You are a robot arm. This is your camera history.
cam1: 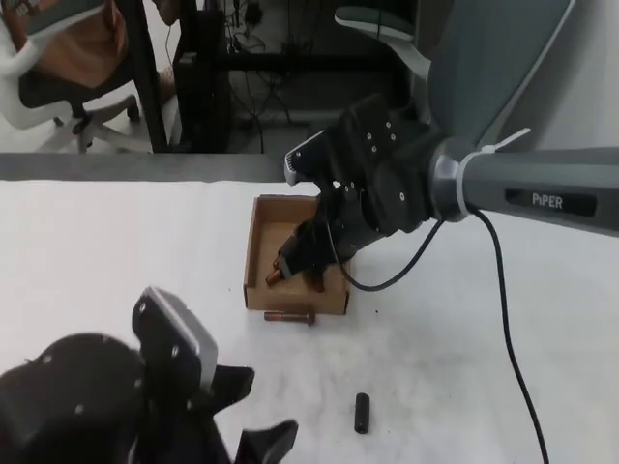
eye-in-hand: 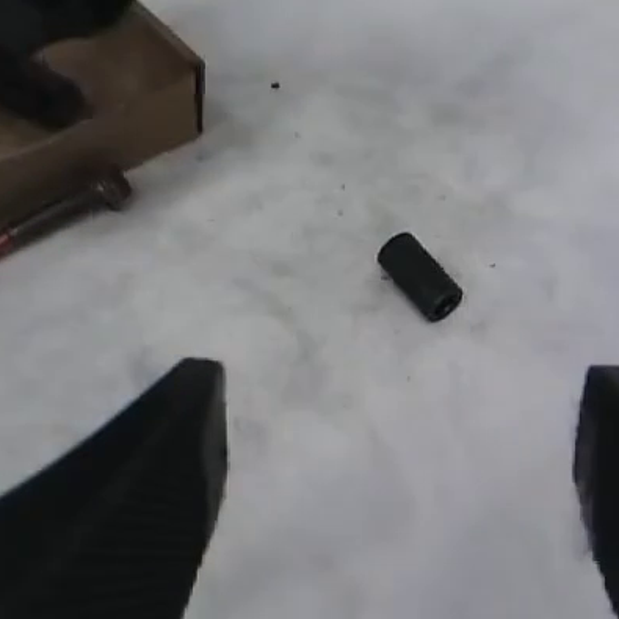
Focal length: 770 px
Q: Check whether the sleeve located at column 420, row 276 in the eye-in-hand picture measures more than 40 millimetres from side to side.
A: No.
